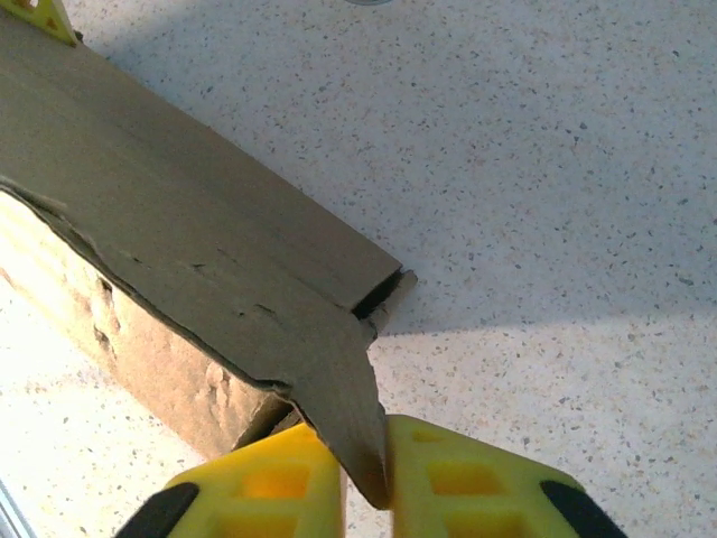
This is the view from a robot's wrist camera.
(1) What's the depth to the surface at (25, 312)? Give it in centimetres.
Solution: Approx. 32.2cm
(2) What's the depth to the surface at (348, 122)? Give it in centimetres.
Solution: Approx. 29.6cm
(3) What's the depth to the surface at (589, 464)? Give it in centimetres.
Solution: Approx. 24.4cm
(4) What's the depth to the surface at (263, 473)? Give it in centimetres.
Solution: Approx. 7.2cm
(5) What's the depth to the surface at (299, 452)? Give it in centimetres.
Solution: Approx. 7.4cm
(6) What's the depth to the surface at (561, 214)? Give it in centimetres.
Solution: Approx. 26.4cm
(7) What's the depth to the surface at (635, 38)? Give it in centimetres.
Solution: Approx. 26.9cm
(8) How far from the surface at (25, 312) is the surface at (589, 464)? Give it in centimetres.
Solution: Approx. 39.3cm
